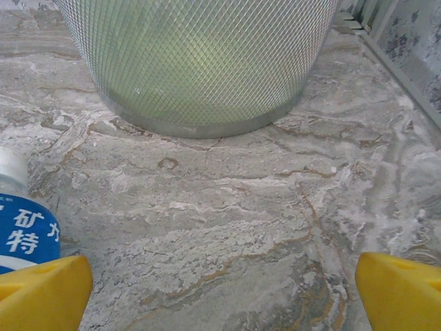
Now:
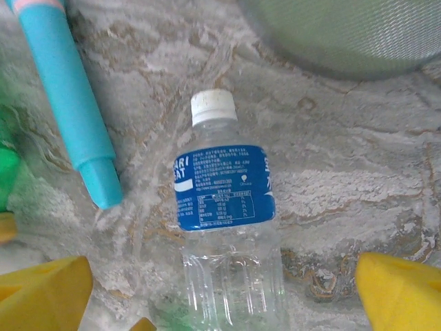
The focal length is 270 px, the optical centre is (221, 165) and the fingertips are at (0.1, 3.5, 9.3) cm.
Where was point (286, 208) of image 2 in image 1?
[147, 286]
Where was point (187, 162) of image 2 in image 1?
out of view
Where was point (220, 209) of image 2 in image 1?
out of view
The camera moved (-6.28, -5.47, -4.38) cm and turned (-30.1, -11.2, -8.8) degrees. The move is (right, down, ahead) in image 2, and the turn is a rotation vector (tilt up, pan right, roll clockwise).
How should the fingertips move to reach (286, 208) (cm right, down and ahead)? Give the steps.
Same point in image 1: (147, 286)
Lens distortion: small
With the camera's turn undone = (147, 286) rotated by (30.1, 11.2, 8.8) degrees = (201, 128)
Shift in x = 201 - 286 = -85 px
Pixels from centre = 201 - 221 = -20 px
Depth = (focal length * move right - pixels from centre * move ahead) / shift = (270 * (-6.28) - (-20) * (-4.38)) / (-85) = (-1695.6 - 87.6) / (-85) = -1783.2 / (-85) = 21.0 cm
Right of the camera = (x - centre x) * depth / focal length = (286 - 221) * 21.0 / 270 = 5.1 cm
Down from the camera = (y - centre y) * depth / focal length = (208 - 165) * 21.0 / 270 = 3.3 cm
From the fingertips = (right, down, depth) - fingertips = (5.1, 3.3, 21.0) - (0.1, 3.5, 9.3) = (5.0, -0.2, 11.7) cm
Between the fingers? no
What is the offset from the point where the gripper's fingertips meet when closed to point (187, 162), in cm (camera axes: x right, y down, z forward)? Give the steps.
Same point in image 1: out of view, so can't triangulate
Estimated depth ≈ 16.3 cm
Right of the camera = (x - centre x) * depth / focal length = (187 - 221) * 16.3 / 270 = -2.1 cm
Down from the camera = (y - centre y) * depth / focal length = (162 - 165) * 16.3 / 270 = -0.2 cm
From the fingertips = (right, down, depth) - fingertips = (-2.1, -0.2, 16.3) - (0.1, 3.5, 9.3) = (-2.2, -3.7, 7.0) cm
Between the fingers? no
